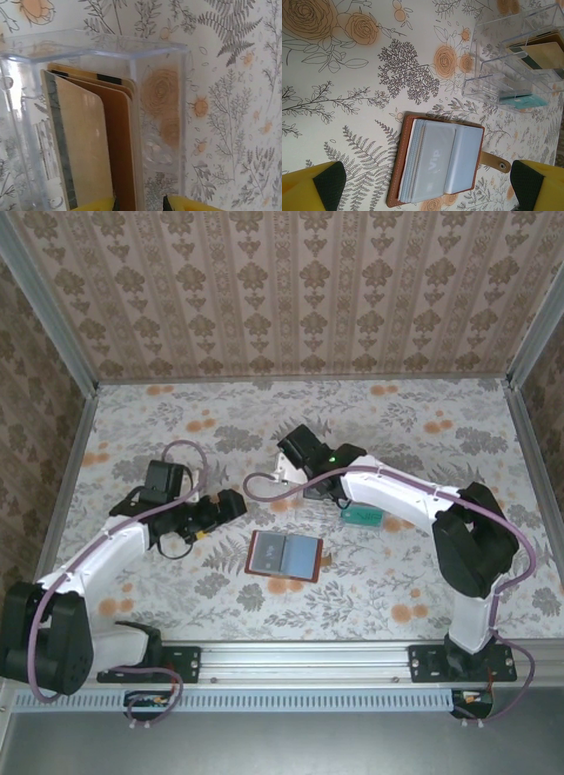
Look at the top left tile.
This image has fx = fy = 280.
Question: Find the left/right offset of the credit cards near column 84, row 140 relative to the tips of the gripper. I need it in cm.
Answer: 2.2 to the left

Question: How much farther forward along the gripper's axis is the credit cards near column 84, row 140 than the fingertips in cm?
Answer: 2.1

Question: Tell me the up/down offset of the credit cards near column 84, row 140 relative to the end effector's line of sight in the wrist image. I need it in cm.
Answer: 1.5 up

